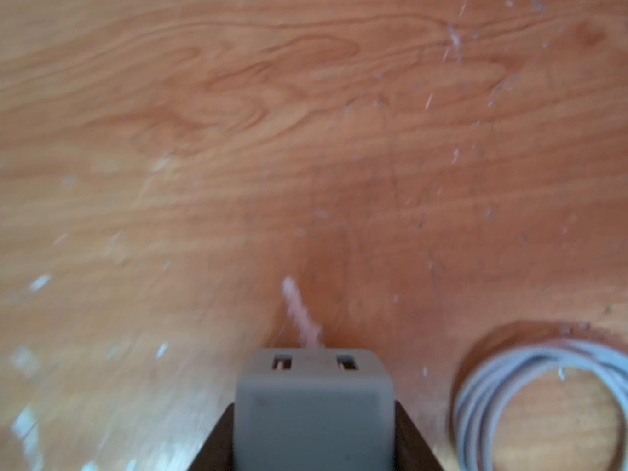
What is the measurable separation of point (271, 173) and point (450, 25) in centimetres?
7.8

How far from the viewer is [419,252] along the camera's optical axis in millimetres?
107

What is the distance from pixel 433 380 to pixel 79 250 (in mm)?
131

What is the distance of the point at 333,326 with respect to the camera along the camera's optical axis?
10.7 centimetres

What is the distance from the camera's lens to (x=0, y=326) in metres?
0.108

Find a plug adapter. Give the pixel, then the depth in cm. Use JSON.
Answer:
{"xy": [311, 447], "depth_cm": 7.1}

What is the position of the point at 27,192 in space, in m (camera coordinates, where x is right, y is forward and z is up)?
(-0.100, 0.108, 0.014)

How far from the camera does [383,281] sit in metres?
0.107

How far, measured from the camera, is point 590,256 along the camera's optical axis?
0.349ft

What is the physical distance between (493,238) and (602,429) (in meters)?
0.074

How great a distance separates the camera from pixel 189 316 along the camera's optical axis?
0.107 metres

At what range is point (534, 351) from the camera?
3.87 inches

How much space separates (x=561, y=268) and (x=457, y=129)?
58mm

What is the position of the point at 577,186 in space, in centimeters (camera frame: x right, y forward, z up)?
(9.2, 10.7, 1.6)

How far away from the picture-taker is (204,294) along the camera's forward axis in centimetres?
10.7
